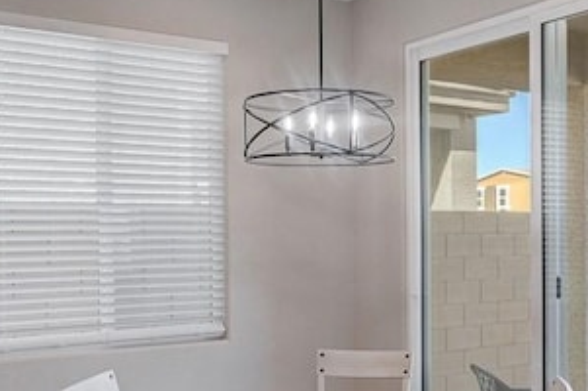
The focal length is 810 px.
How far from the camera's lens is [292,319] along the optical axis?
4.25 m

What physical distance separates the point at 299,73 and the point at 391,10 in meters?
0.58

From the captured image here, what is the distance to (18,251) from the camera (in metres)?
3.64

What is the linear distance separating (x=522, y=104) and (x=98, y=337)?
2188mm

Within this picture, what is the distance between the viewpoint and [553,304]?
3.26 m

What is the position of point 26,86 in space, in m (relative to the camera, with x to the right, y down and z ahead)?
(-1.15, -0.47, 3.68)

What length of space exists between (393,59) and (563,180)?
51.4 inches

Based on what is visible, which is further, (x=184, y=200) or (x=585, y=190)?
(x=184, y=200)

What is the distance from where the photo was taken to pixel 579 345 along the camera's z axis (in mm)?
3144

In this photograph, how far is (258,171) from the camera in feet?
13.7

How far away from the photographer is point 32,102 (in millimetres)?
3694

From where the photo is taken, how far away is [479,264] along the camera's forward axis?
369cm

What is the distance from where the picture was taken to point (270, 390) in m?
4.17

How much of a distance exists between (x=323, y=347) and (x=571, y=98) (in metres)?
1.93

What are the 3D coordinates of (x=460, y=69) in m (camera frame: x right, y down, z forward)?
(0.80, -0.61, 3.86)

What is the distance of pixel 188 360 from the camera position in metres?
3.95

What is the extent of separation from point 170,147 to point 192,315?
827 millimetres

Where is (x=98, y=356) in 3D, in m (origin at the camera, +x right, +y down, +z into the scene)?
(-0.87, 0.73, 3.74)

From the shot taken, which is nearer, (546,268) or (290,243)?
(546,268)

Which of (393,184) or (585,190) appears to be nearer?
(585,190)

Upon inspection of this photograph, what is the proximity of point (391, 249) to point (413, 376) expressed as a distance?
2.18ft
